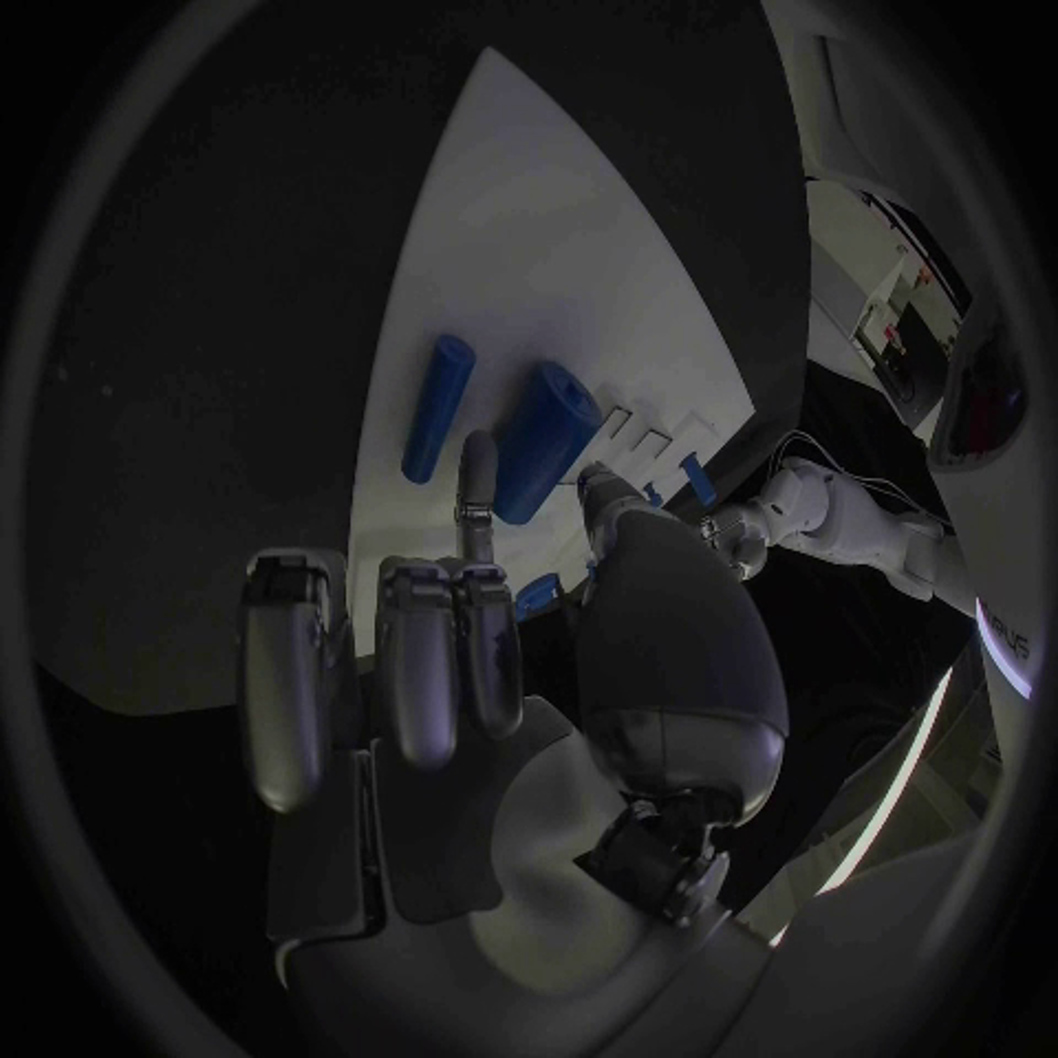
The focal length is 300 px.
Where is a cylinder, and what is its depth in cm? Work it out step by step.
Pixel: (556, 417)
Edges: (509, 426), (568, 469)
Span in the image = √((568 − 509)² + (469 − 426)²) = 73 px
Real span ≈ 2.8 cm
Depth = focal length × real span / span in the image = 300 × 2.8 / 73 = 11.5 cm
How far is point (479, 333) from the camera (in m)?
0.09
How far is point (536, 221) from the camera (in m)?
0.07
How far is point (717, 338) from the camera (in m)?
0.15
